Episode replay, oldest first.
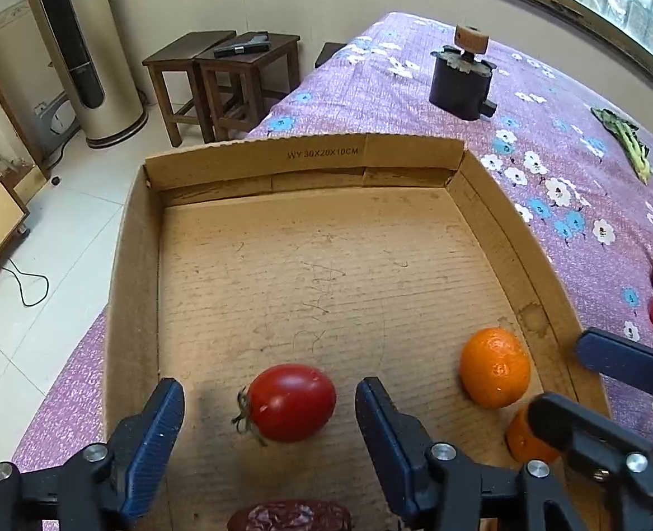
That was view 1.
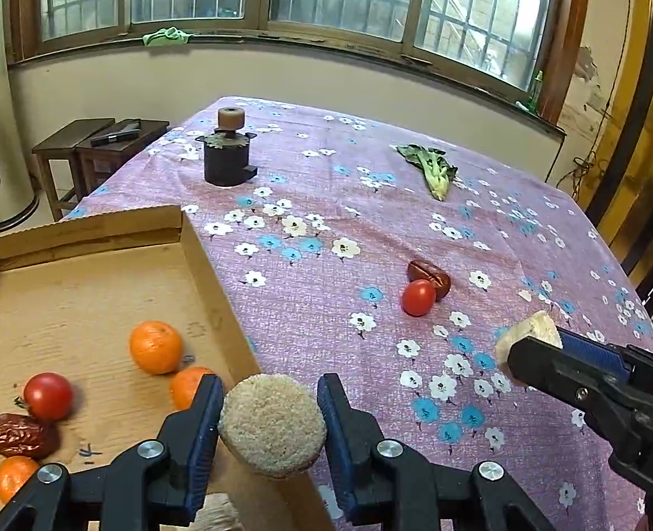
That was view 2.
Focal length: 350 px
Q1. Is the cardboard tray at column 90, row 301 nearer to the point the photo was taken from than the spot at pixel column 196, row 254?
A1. Yes.

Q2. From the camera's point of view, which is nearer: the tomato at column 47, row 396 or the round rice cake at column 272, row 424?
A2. The round rice cake.

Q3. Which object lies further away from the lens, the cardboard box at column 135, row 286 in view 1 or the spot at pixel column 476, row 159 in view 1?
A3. The spot at pixel column 476, row 159 in view 1.

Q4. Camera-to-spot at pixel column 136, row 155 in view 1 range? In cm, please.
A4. 143.3 cm.

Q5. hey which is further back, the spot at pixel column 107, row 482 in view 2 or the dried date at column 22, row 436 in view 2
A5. The dried date at column 22, row 436 in view 2.

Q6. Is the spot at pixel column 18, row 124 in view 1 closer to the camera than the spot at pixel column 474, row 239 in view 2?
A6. No.

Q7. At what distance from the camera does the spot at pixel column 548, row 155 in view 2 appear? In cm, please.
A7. 127.9 cm.

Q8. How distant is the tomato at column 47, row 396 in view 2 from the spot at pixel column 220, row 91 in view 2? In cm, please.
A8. 140.3 cm.

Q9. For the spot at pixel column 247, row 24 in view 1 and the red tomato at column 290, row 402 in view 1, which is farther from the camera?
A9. The spot at pixel column 247, row 24 in view 1.

